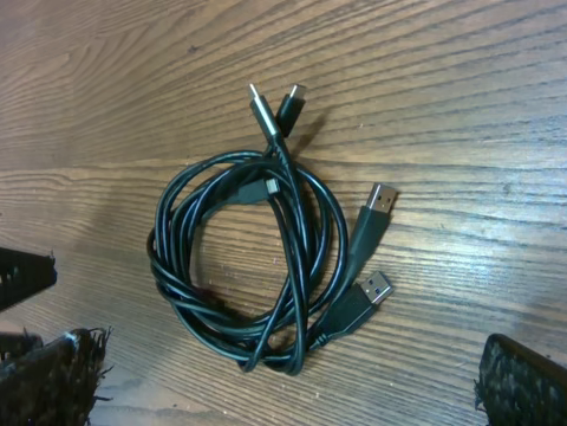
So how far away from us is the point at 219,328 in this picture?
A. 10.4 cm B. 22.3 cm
B.

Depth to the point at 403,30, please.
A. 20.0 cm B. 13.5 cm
A.

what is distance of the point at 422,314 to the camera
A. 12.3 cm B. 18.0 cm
B.

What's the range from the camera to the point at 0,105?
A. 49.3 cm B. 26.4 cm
A.

